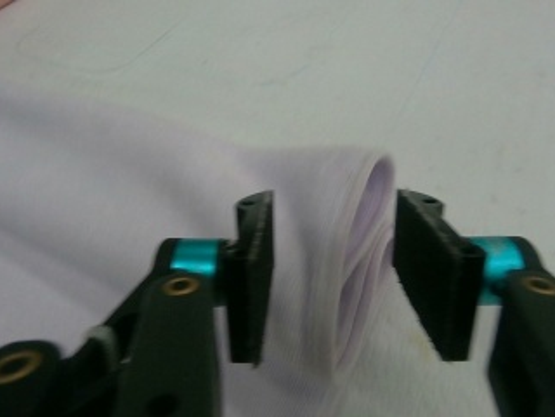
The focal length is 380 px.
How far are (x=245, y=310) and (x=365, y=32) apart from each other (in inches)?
9.45

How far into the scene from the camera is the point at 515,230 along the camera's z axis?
0.152 m

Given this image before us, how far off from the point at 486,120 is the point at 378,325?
0.124m

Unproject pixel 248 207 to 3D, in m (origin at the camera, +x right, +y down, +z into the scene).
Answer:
(-0.007, 0.000, 0.088)

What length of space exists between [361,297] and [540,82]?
0.532ft

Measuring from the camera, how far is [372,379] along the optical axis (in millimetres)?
131

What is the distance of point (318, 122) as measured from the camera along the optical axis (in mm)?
212

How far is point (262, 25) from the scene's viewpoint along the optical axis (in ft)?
0.940

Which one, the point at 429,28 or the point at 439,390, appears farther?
the point at 429,28

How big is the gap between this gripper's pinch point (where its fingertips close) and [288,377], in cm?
6.2

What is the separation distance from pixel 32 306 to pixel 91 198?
57 mm

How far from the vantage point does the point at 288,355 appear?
139mm

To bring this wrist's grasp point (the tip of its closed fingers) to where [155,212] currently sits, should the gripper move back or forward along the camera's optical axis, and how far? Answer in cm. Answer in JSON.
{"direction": "forward", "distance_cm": 6.5}

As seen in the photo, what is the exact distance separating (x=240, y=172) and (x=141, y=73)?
0.532ft

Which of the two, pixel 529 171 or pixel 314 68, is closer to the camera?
pixel 529 171

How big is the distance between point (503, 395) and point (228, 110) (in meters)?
0.205

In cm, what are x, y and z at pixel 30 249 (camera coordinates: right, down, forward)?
(-12.6, 2.1, 19.9)

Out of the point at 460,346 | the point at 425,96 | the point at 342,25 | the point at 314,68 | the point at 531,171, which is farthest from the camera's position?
the point at 342,25

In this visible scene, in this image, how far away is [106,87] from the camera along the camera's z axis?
0.905 ft

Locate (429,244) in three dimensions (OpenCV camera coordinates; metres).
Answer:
(0.033, 0.008, 0.080)

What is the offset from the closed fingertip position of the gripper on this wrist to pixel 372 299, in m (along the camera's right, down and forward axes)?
(0.022, 0.029, 0.032)

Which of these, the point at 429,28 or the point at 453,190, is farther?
the point at 429,28

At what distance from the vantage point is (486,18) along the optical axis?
0.241m

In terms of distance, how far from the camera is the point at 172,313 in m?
0.061

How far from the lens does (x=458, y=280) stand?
0.070 meters

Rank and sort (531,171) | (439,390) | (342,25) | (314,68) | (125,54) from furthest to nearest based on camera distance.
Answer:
(125,54)
(342,25)
(314,68)
(531,171)
(439,390)

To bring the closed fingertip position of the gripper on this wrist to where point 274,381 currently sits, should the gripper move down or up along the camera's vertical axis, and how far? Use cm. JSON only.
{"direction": "down", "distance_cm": 5.7}
